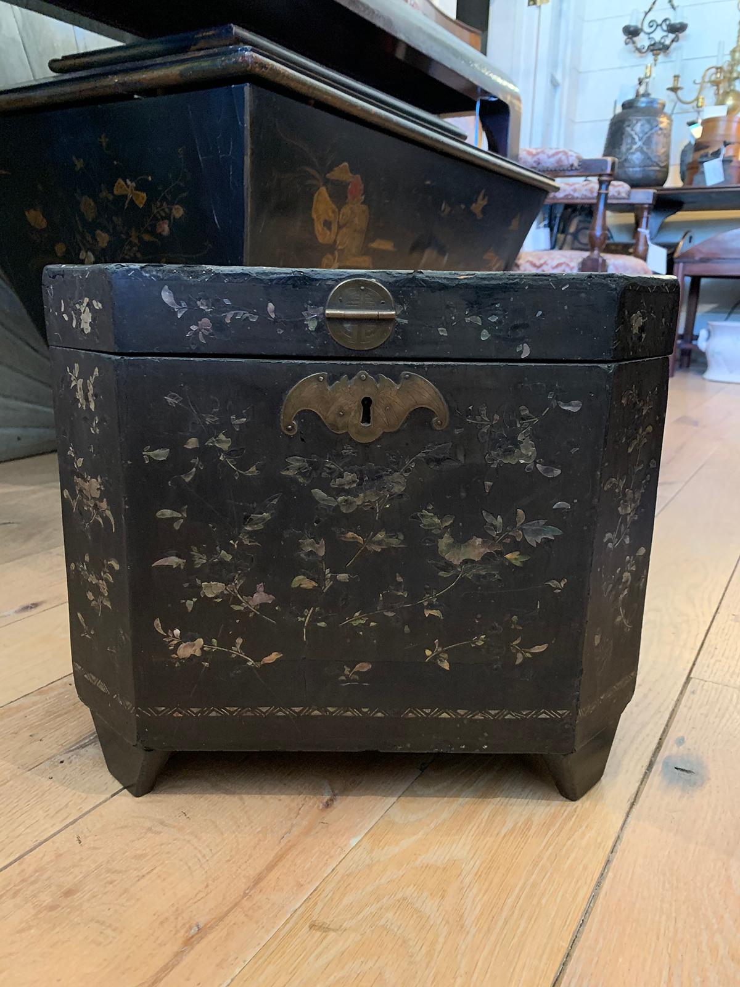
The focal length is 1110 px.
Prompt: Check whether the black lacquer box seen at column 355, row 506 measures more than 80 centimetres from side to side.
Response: No.

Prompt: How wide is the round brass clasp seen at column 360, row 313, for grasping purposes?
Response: Roughly 4.4 centimetres.

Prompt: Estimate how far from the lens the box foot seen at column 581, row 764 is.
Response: Roughly 78.7 centimetres.

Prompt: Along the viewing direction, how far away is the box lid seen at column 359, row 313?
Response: Roughly 69.5 centimetres.

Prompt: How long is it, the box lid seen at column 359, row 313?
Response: Roughly 39.4 centimetres.

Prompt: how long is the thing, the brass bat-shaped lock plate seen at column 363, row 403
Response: Roughly 10.3 centimetres.

